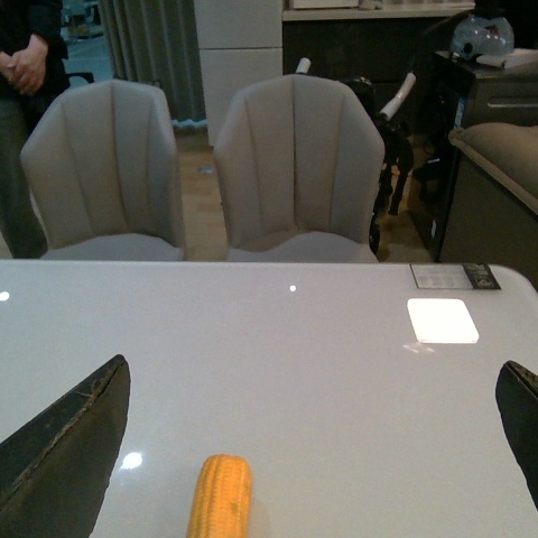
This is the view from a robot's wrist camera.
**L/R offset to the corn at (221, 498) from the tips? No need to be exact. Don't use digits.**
Left by two inches.

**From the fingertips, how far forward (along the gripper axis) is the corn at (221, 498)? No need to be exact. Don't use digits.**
Six inches.

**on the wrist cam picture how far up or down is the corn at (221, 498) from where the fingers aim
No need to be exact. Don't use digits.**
Down by eleven inches.

